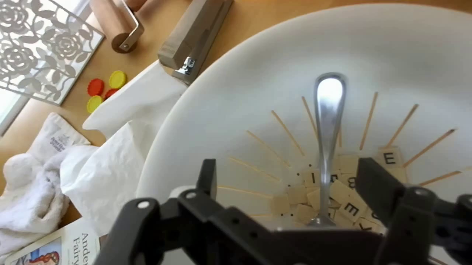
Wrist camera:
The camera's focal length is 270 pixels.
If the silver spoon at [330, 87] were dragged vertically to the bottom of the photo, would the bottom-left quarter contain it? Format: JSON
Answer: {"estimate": "no"}
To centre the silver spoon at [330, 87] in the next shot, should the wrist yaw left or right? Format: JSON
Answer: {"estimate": "right"}
